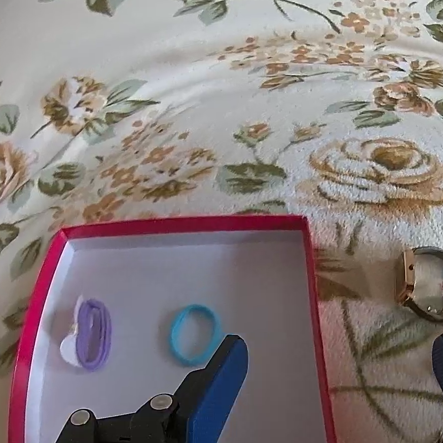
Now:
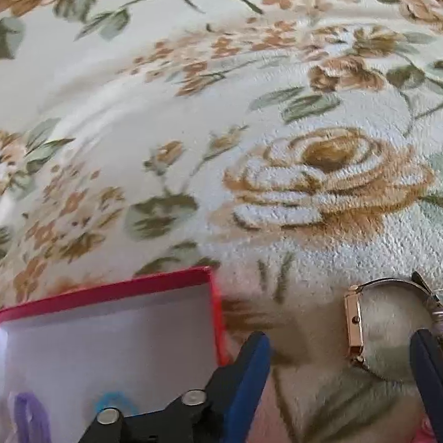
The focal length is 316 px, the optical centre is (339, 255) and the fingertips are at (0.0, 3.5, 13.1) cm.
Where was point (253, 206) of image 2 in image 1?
[333, 183]
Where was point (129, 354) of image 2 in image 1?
[218, 278]
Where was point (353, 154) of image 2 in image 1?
[409, 161]
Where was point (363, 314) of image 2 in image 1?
[415, 267]
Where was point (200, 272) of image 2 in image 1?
[299, 221]
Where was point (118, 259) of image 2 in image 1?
[209, 205]
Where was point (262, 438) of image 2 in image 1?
[332, 350]
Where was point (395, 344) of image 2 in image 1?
[433, 294]
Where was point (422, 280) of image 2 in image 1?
out of view
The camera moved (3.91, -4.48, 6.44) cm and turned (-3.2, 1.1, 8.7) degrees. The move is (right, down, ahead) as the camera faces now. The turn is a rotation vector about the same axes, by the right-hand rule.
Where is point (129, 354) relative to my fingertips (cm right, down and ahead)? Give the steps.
Same point in image 1: (218, 278)
Lens distortion: too large to triangulate
Estimated depth: about 15.8 cm
Right of the camera: about -13.2 cm
Down from the camera: about 6.1 cm
From the fingertips = (right, down, depth) - fingertips = (-13.2, 6.1, 15.8) - (0.0, 3.5, 13.1) = (-13.2, 2.6, 2.7) cm
Between the fingers? no
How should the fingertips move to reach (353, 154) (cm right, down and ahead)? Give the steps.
Same point in image 1: (409, 161)
Lens distortion: too large to triangulate
Estimated depth: about 24.8 cm
Right of the camera: about 1.1 cm
Down from the camera: about -8.2 cm
From the fingertips = (right, down, depth) - fingertips = (1.1, -8.2, 24.8) - (0.0, 3.5, 13.1) = (1.1, -11.7, 11.7) cm
Between the fingers? no
